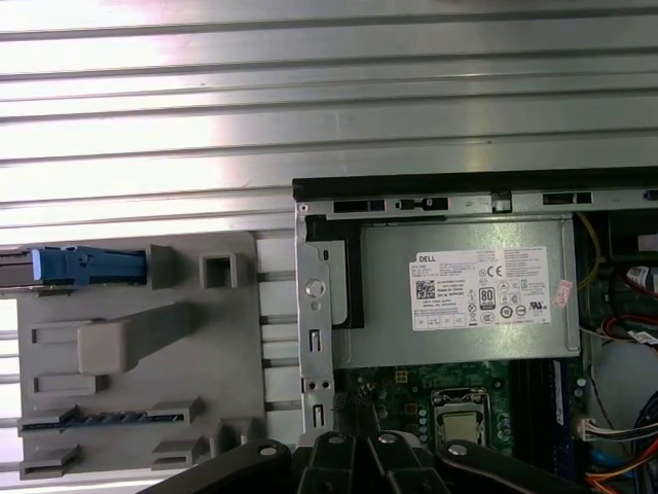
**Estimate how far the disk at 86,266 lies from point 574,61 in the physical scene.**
452 mm.

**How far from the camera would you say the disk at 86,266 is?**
249 mm.

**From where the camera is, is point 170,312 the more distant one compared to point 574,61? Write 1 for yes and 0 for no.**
0

